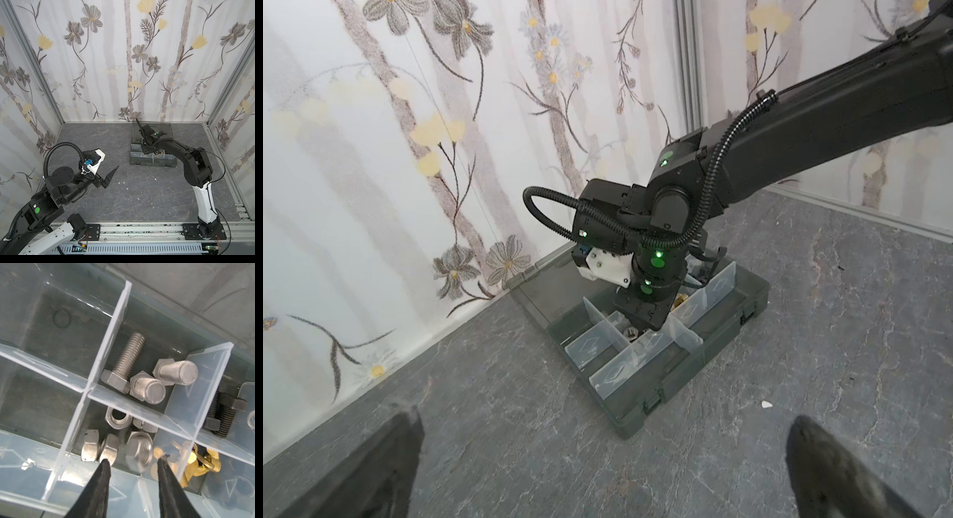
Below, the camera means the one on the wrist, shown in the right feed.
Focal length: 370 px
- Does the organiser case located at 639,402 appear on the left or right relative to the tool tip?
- Right, as far as I can tell.
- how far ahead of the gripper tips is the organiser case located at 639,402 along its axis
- Around 24.9cm forward.
